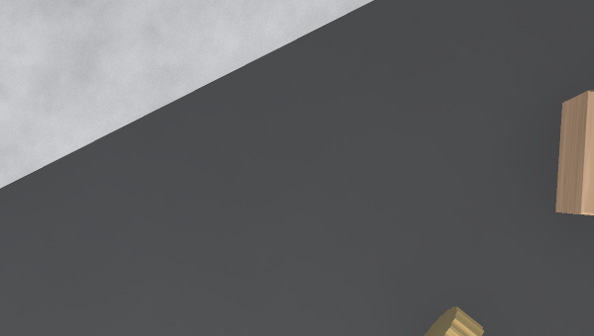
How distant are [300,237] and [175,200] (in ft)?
0.250

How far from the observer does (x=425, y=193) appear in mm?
341

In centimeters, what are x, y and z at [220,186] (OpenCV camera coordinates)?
(-4.5, 1.1, 35.4)

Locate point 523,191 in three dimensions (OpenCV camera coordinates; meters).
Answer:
(0.120, 0.012, 0.335)

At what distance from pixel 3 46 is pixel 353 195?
23.7 centimetres

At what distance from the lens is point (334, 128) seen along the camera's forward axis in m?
0.348

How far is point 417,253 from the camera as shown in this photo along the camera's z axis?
13.38 inches

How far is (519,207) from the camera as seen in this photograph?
0.335 metres

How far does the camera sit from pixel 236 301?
0.350 m

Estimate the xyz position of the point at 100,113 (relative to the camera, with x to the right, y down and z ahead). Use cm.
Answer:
(-11.9, -3.3, 36.6)

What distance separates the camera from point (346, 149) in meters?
0.347

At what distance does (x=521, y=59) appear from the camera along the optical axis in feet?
1.111

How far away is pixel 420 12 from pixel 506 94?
0.215ft

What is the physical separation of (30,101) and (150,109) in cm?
7.8

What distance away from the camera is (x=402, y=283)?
34.0 centimetres

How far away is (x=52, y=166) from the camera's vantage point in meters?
0.367
